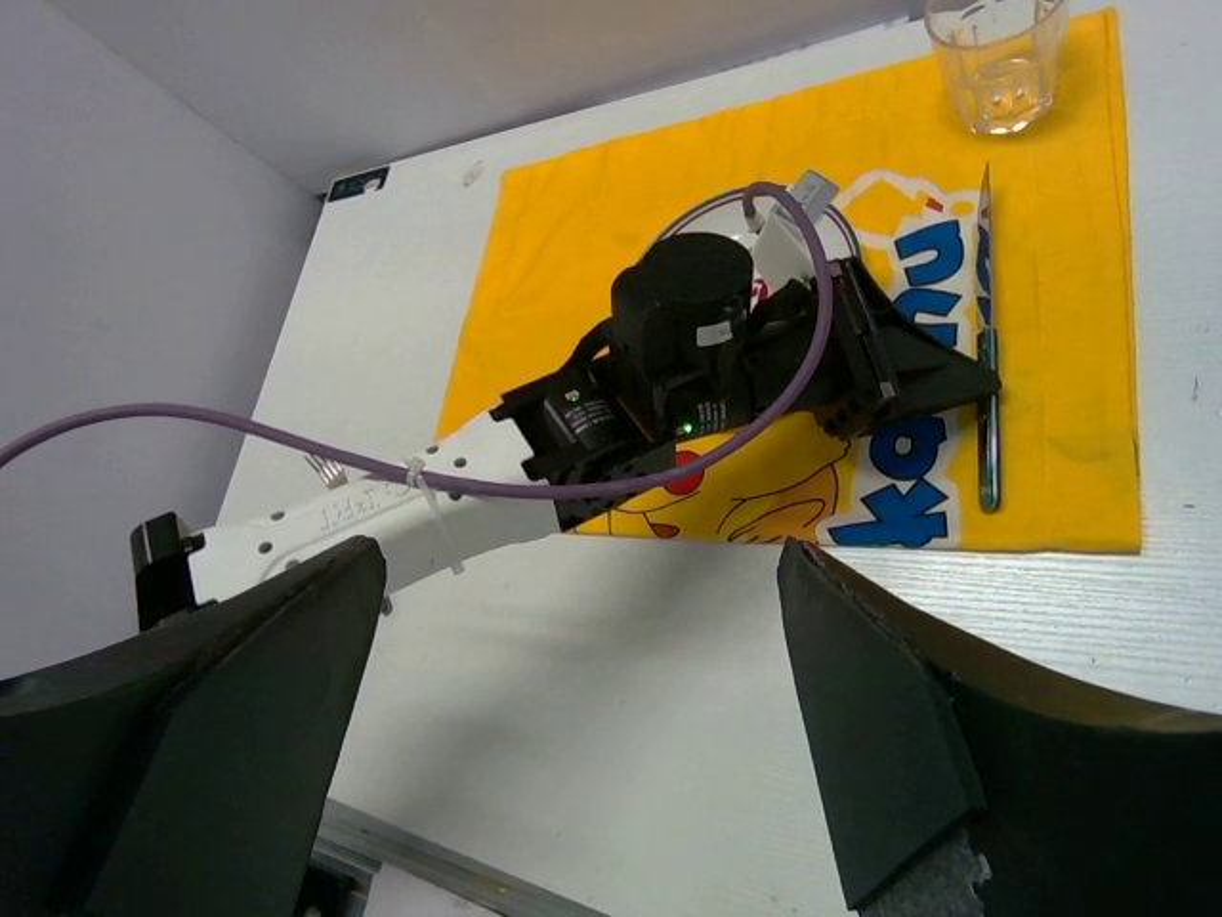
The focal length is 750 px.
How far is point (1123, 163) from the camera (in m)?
0.476
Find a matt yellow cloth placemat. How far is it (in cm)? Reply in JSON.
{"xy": [579, 214], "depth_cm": 71.7}
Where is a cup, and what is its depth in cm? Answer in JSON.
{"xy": [995, 46], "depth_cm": 47.0}
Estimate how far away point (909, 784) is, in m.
0.087
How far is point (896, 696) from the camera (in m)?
0.091
